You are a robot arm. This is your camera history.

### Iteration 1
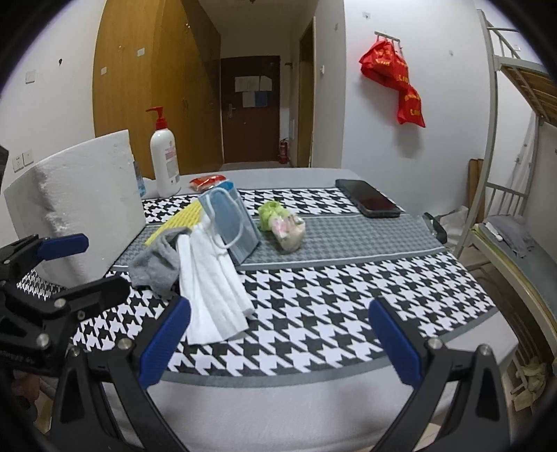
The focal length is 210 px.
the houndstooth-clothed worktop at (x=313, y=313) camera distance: 177 mm
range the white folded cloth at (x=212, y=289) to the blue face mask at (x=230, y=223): 67 mm
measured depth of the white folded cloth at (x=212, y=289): 174 mm

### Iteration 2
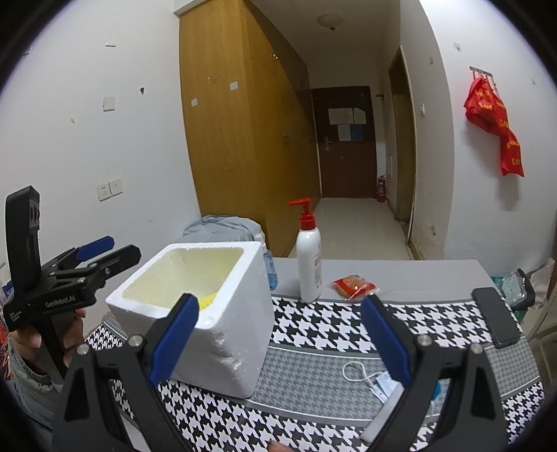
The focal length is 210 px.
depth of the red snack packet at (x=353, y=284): 400 mm
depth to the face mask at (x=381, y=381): 215 mm
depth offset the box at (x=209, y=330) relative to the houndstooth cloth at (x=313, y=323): -192 mm
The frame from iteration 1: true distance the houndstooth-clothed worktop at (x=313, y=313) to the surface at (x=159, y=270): 149 mm
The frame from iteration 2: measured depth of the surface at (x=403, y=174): 2281 mm
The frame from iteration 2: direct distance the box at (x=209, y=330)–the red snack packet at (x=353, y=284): 315 mm
